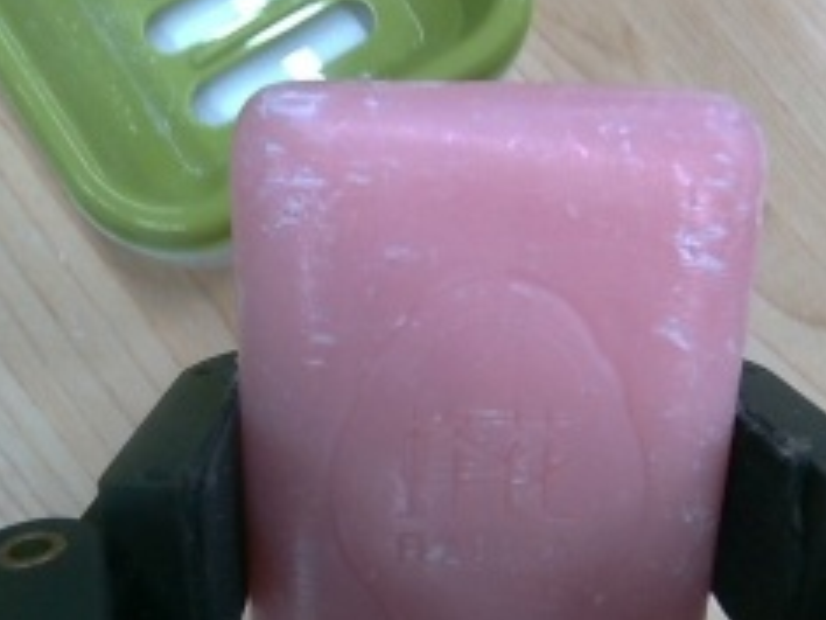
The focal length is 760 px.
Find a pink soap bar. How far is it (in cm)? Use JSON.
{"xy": [495, 232], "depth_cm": 7.0}
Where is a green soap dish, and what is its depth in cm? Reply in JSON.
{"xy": [131, 47], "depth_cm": 14.9}
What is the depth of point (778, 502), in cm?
7.5
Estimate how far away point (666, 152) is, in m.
0.07
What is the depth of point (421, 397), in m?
0.07
